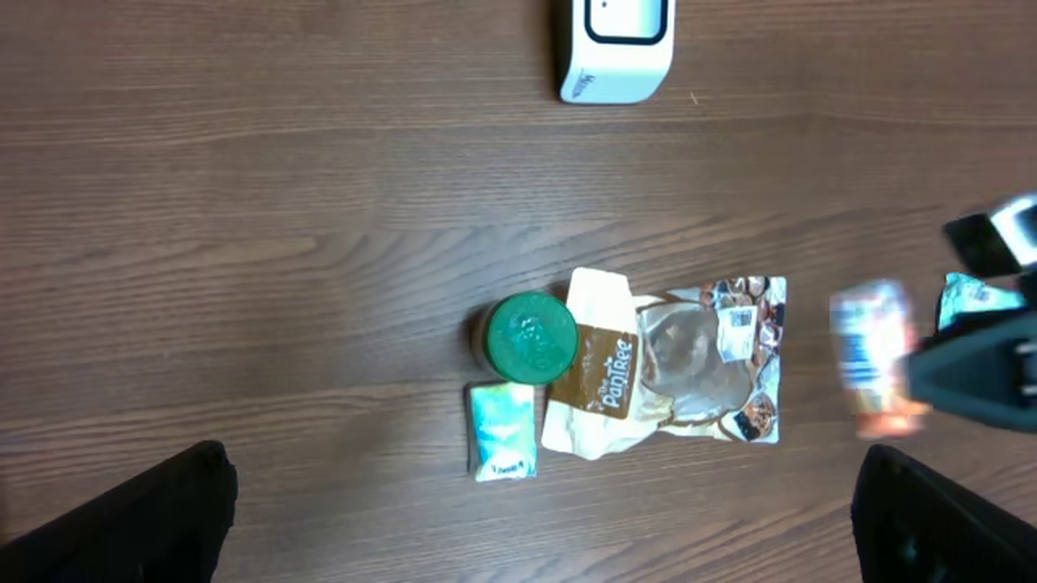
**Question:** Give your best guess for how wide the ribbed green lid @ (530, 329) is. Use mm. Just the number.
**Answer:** 64

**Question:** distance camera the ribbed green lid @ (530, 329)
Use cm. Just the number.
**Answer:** 37.0

